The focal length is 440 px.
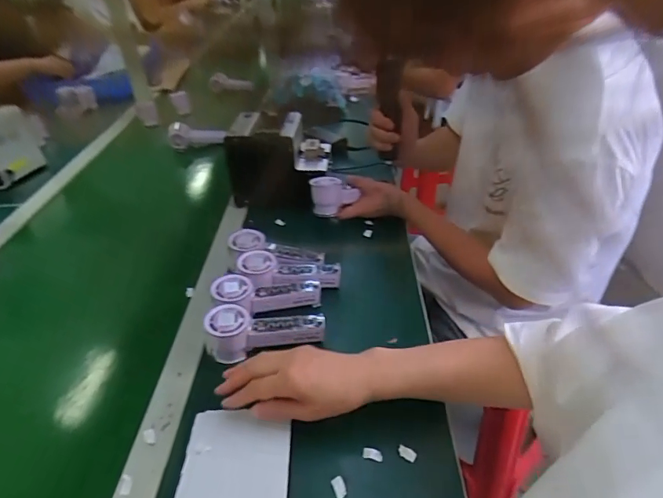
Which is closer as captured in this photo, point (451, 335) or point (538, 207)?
point (538, 207)

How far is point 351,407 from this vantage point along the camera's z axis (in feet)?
1.490

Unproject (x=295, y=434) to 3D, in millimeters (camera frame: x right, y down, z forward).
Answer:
(-37, 192, 456)

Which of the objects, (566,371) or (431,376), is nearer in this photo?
(566,371)

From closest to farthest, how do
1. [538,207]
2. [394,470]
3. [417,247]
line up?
[394,470]
[538,207]
[417,247]

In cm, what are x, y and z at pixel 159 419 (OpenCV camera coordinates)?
(-19.4, 19.2, 49.8)

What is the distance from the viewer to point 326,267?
654 millimetres

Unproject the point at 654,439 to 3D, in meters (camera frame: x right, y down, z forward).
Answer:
(0.180, 0.106, 0.245)

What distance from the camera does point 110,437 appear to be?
1046 millimetres

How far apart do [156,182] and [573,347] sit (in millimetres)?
1139

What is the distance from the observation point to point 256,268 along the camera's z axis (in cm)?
62.9

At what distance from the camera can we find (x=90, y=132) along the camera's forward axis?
1530 mm

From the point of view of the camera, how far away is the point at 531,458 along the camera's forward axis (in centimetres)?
104.5

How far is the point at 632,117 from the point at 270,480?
22.79 inches

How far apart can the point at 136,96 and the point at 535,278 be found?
4.527 feet

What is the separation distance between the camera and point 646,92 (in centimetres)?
53.0

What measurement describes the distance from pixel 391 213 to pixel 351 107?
2.157 feet

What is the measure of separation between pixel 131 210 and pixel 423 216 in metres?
0.933

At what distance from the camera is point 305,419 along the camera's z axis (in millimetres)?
454

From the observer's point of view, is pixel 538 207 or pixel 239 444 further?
pixel 538 207

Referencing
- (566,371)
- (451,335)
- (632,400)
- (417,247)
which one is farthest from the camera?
(417,247)

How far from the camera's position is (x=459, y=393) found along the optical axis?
0.469 metres

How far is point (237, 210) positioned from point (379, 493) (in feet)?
1.971
